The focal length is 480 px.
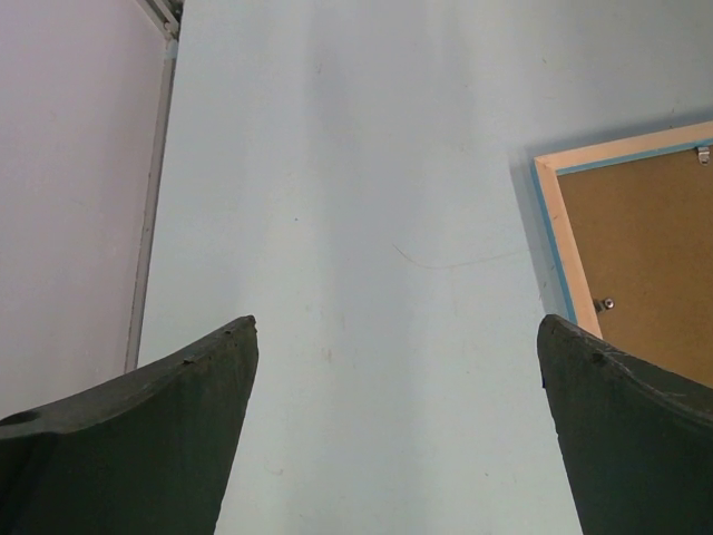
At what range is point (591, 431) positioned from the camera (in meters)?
0.103

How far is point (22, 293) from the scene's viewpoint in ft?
1.280

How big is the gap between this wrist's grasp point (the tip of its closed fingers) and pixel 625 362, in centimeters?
6.8

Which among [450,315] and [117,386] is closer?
[117,386]

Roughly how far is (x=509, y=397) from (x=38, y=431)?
1.053 feet

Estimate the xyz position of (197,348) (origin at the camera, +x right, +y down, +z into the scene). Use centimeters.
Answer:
(-3.8, 2.0, 11.9)

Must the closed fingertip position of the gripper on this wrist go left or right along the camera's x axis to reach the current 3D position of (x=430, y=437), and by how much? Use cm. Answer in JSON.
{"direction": "right", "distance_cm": 4.2}

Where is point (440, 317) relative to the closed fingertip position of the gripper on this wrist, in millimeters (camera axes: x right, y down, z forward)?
(54, 20, 225)

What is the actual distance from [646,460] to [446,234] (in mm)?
324

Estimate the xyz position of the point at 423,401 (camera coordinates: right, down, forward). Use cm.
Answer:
(5.1, 10.0, 35.5)

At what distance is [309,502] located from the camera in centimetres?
35.2

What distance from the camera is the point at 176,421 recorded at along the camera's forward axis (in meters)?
0.099

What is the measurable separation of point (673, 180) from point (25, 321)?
514 millimetres

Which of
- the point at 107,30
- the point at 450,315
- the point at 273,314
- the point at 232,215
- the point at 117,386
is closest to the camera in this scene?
the point at 117,386

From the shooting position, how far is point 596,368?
0.100m

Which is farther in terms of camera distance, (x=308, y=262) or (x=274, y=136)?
(x=274, y=136)

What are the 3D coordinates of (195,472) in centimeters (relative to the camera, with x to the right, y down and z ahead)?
(-3.5, 4.4, 10.7)

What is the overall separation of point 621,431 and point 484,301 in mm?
285

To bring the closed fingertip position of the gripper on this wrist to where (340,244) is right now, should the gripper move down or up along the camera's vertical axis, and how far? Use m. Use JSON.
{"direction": "up", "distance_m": 0.039}

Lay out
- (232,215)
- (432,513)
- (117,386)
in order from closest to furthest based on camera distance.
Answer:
(117,386)
(432,513)
(232,215)

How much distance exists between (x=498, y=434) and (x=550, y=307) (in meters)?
0.103

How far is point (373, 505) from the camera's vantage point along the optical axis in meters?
0.339

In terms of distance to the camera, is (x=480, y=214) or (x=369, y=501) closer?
(x=369, y=501)

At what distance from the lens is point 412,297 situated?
1.265 ft

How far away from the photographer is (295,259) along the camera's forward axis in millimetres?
425

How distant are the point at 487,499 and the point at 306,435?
0.140 m

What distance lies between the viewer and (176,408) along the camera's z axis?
0.324 feet
